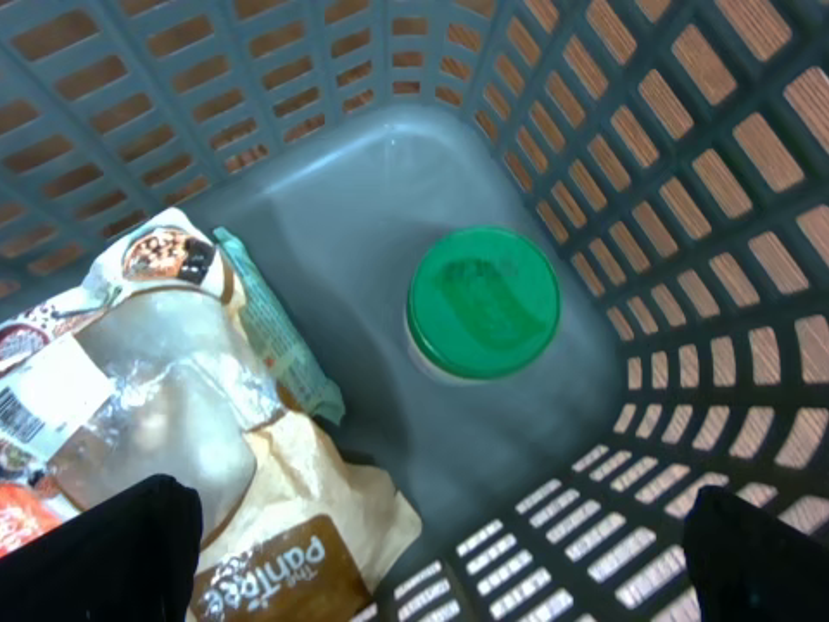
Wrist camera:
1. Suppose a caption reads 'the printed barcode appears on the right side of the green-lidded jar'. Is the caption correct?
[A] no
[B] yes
A
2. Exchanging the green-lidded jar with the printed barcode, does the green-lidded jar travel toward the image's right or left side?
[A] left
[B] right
A
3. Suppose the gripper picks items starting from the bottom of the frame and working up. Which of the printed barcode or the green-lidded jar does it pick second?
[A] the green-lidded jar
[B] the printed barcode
A
